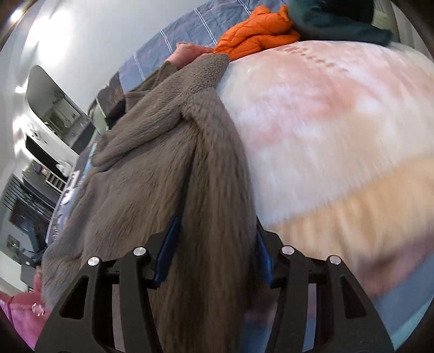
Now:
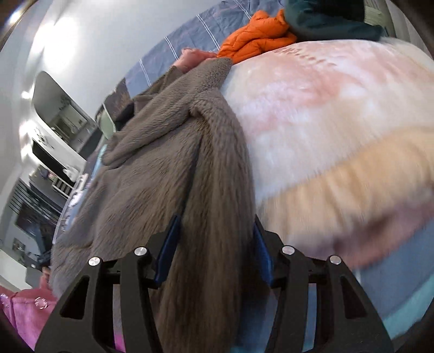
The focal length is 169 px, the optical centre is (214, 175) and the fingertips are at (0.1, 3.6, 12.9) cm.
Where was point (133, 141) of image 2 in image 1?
[123, 144]
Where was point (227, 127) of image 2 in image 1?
[223, 137]
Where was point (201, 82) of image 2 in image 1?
[195, 81]
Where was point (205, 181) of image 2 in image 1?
[200, 198]
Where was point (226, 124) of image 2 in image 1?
[222, 134]
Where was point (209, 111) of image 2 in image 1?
[203, 119]
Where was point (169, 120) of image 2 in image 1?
[160, 123]
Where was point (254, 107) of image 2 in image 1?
[254, 114]
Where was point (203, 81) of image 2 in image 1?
[197, 80]
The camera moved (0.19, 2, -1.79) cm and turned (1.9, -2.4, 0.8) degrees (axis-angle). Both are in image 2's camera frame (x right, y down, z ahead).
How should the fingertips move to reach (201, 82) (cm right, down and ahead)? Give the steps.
Match in image 1: (195, 81)
Lens distortion: too large to triangulate
Depth by eye ≈ 26.5 cm
Right of the camera ≈ -2.3 cm
Down from the camera ≈ -16.3 cm
From the fingertips = (right, down, depth) - fingertips = (-2.3, -16.3, 26.5) - (0.1, 3.6, 12.9) = (-2.4, -19.9, 13.6) cm
Between the fingers? no
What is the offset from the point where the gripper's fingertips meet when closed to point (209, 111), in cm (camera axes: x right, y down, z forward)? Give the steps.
Match in image 1: (203, 119)
Lens distortion: too large to triangulate
Depth by eye ≈ 18.4 cm
Right of the camera ≈ -0.6 cm
Down from the camera ≈ -7.3 cm
From the fingertips = (right, down, depth) - fingertips = (-0.6, -7.3, 18.4) - (0.1, 3.6, 12.9) = (-0.7, -10.9, 5.5) cm
Between the fingers? no
